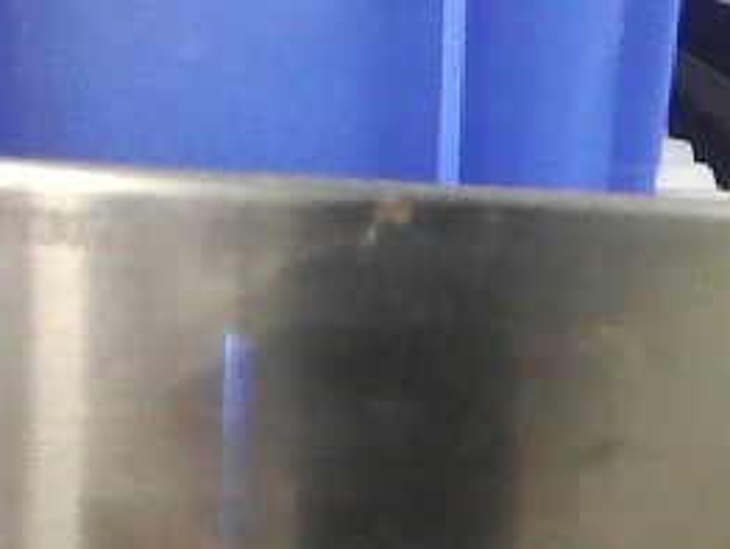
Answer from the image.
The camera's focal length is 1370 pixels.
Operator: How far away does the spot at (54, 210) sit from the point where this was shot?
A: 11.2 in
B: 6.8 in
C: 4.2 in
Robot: B
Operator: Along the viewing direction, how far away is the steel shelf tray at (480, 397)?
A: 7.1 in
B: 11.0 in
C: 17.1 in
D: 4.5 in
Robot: A
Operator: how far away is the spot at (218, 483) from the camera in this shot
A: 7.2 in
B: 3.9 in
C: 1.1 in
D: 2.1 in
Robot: A
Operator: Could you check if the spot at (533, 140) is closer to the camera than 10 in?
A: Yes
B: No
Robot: A
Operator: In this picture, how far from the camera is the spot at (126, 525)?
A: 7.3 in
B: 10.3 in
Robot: A
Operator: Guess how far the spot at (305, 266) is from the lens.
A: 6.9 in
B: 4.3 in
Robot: A
